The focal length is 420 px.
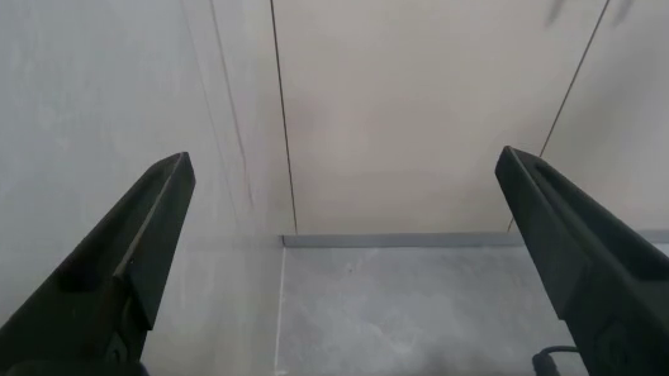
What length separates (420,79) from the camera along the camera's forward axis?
55.2 centimetres

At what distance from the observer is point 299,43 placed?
50.3 centimetres

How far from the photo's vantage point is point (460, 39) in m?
0.515

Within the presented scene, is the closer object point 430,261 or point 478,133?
point 478,133

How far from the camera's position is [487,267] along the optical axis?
2.796ft

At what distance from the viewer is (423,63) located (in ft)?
1.756

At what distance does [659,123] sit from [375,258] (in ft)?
1.723

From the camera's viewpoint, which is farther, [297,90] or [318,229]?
[318,229]

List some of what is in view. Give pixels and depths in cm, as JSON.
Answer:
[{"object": "floor", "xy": [420, 317], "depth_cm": 78.7}]

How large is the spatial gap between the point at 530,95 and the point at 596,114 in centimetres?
12.6

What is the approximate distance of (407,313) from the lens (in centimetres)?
79.0

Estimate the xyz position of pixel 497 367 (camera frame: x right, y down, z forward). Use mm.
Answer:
(285, 316, 735)

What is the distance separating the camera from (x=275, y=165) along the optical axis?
0.650 metres

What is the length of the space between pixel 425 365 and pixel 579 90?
1.660 feet

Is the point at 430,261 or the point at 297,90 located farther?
the point at 430,261

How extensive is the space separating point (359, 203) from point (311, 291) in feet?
0.702

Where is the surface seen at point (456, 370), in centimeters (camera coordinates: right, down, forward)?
(21.3, 31.9, 73.1)

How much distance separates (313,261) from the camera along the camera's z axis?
0.848 meters
